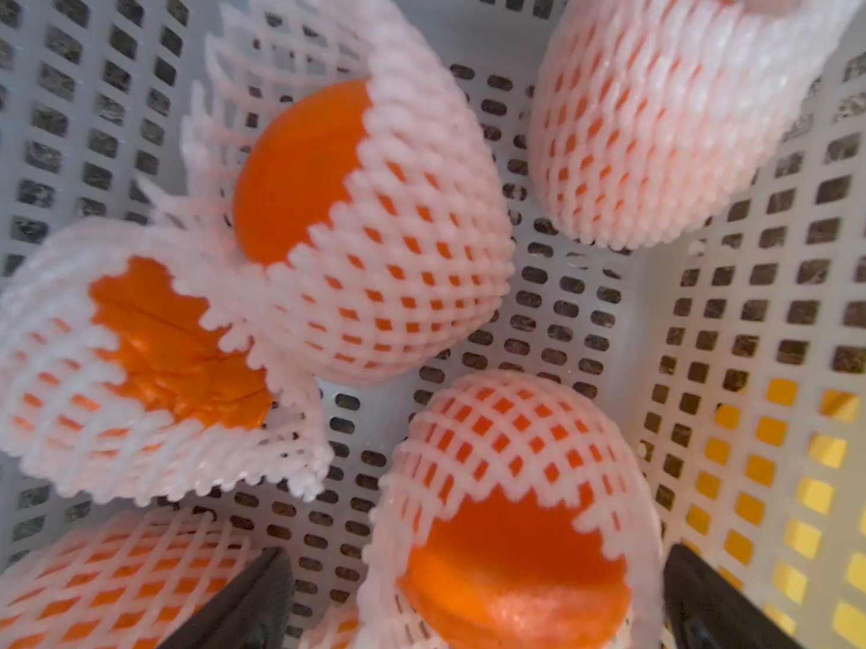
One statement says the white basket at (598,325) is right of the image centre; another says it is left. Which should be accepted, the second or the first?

The first

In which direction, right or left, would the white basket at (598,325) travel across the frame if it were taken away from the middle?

Right

